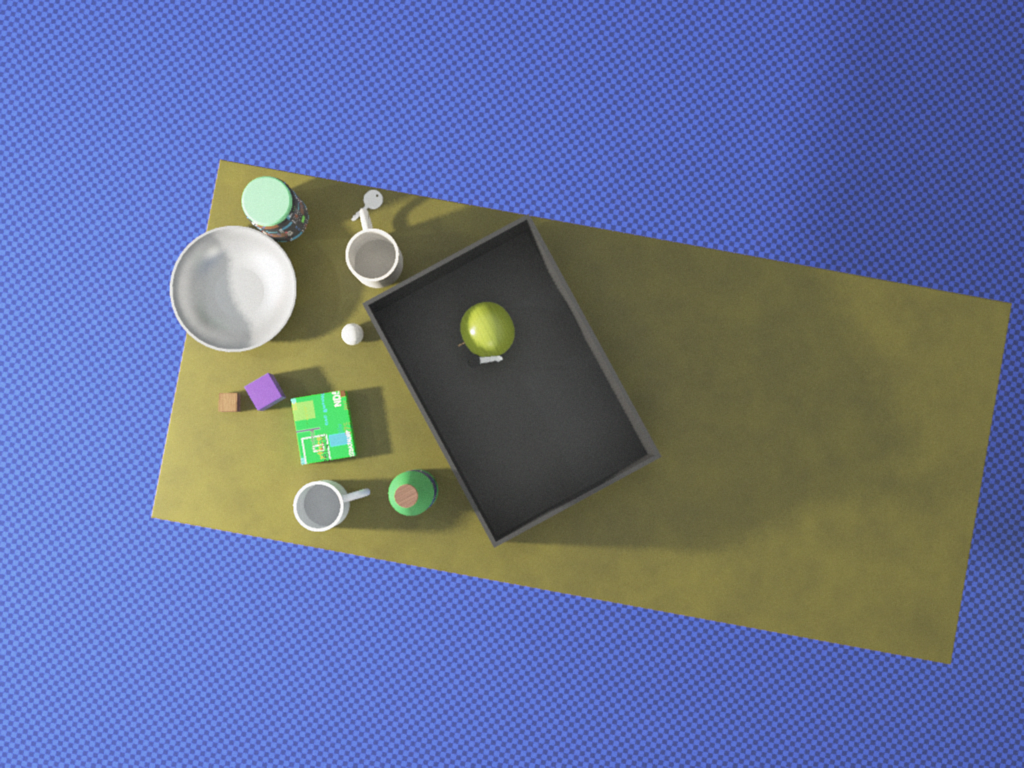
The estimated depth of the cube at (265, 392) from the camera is 2.0 metres.
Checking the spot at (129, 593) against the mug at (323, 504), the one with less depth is the mug at (323, 504).
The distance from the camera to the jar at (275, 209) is 1.9 metres.
